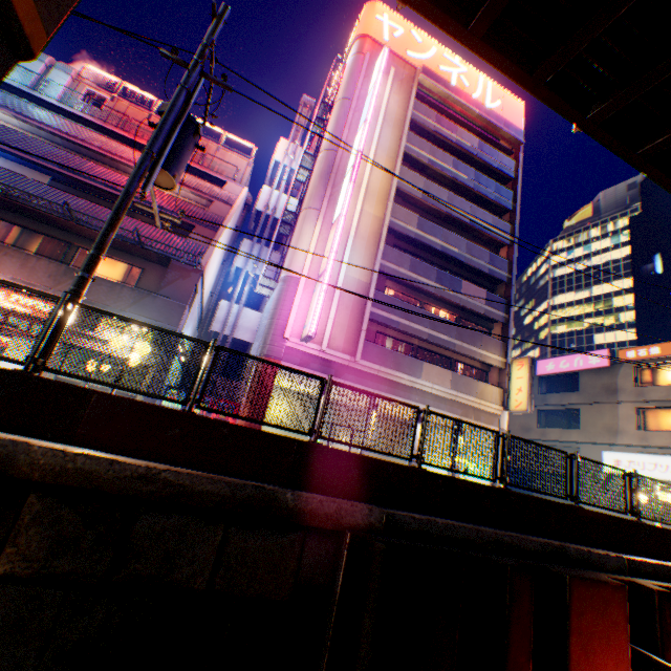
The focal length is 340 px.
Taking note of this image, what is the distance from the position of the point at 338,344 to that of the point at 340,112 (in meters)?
15.4

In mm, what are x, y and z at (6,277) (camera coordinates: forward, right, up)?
(12516, -12261, 2171)

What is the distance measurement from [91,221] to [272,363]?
13.1 metres

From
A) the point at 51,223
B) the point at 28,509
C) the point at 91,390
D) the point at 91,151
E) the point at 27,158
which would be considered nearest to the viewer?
the point at 28,509

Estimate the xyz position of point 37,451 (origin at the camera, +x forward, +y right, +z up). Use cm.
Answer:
(407, -362, -140)

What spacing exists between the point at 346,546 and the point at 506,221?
27.8m

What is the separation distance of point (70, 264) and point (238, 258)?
32.6 feet

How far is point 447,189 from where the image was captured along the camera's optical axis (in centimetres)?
2542

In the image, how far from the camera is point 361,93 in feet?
74.3

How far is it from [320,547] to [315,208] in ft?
57.9

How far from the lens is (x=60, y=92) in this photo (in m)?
21.0

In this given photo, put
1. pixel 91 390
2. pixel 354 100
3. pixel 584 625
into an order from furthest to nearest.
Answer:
pixel 354 100, pixel 584 625, pixel 91 390

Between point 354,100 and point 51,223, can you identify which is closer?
point 51,223

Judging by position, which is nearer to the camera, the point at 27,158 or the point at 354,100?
the point at 27,158

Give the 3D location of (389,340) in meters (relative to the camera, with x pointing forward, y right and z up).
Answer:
(22.58, 3.63, -0.32)

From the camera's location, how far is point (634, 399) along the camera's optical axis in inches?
918

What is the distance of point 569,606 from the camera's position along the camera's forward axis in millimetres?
5645

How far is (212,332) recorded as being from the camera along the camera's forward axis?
21.4 m

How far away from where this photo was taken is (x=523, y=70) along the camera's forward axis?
7.25 m

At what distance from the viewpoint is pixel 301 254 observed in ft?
60.0

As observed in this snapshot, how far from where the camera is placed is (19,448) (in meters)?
4.01

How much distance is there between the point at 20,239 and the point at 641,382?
37329 mm

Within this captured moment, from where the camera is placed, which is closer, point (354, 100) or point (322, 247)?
point (322, 247)
